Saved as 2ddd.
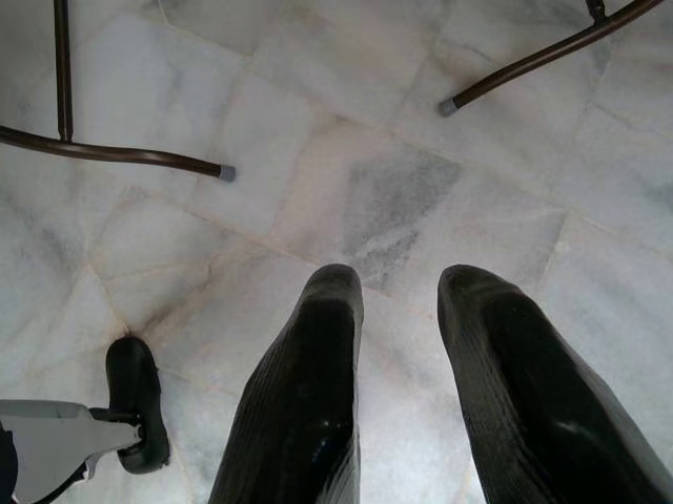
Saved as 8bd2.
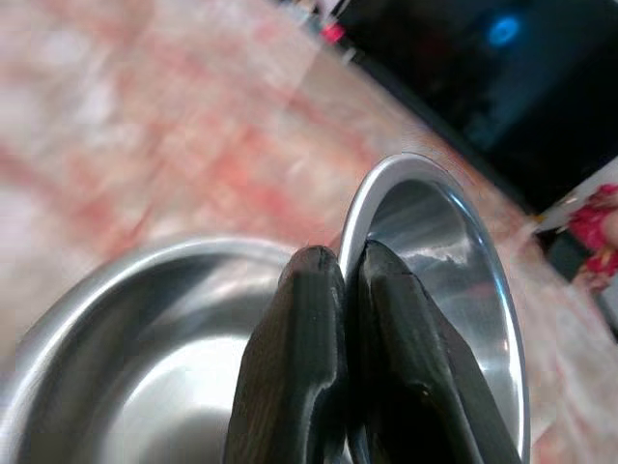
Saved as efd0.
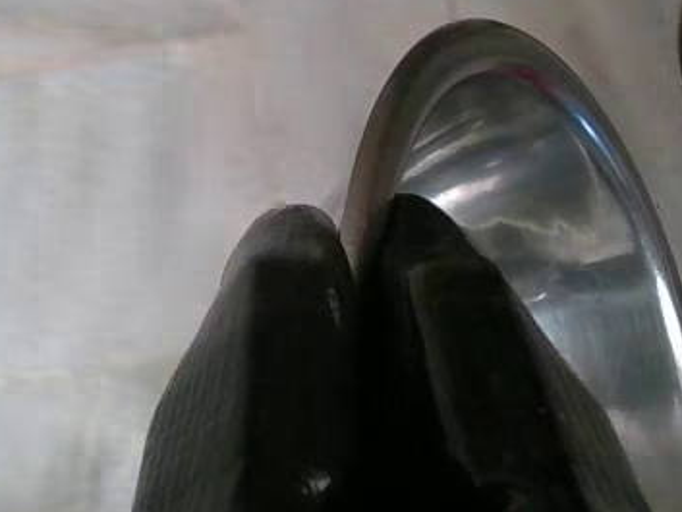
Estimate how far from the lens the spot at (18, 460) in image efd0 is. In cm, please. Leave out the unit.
63.1
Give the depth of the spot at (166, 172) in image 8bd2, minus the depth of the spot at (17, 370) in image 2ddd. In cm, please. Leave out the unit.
-40.3
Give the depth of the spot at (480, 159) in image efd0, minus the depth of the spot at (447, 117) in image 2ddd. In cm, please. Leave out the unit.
-54.5
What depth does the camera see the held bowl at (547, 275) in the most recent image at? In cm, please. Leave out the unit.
19.0
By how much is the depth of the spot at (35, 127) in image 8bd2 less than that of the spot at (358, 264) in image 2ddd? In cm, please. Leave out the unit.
45.0
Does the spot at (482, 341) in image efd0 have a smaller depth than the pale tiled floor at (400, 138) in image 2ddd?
yes
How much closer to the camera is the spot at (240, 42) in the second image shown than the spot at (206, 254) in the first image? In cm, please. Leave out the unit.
16.3
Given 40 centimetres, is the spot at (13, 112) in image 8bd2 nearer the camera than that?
yes
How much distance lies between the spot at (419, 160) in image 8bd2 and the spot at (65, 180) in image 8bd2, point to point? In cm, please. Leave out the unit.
18.5
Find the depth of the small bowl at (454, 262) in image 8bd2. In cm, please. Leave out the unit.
17.2
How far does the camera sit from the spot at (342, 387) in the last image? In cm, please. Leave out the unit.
6.4
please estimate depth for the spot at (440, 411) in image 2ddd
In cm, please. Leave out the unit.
62.6
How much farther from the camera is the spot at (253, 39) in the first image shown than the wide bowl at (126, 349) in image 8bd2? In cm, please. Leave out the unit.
61.8
